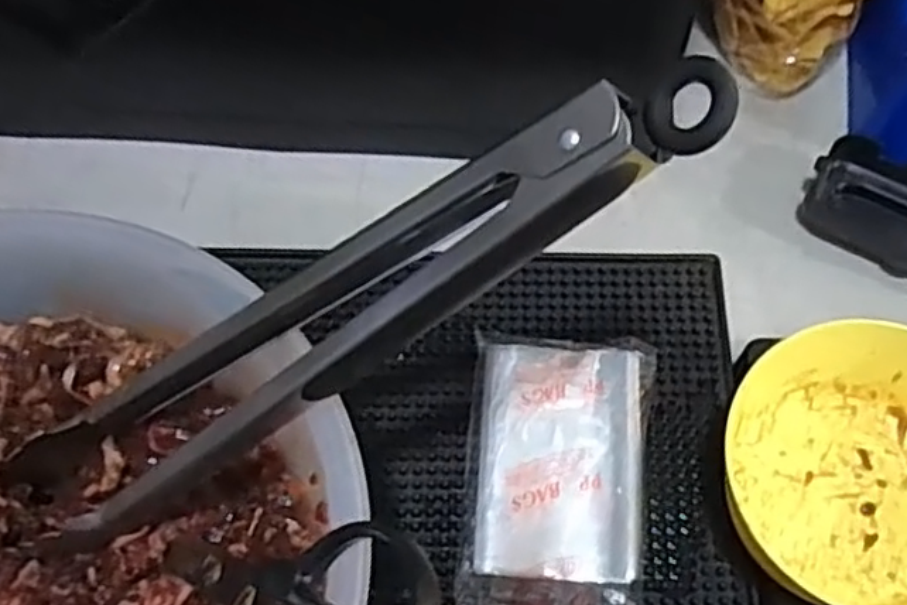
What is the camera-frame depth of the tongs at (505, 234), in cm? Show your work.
Edges: (53, 540), (739, 101)
Real size across the view ≈ 25.1 cm
Size in the image = √((739 - 53)² + (540 - 101)²) = 814 px
Focal length ≈ 870 px
Distance from the camera = focal length · real size / size in the image = 870 · 25.1 / 814 = 26.8 cm
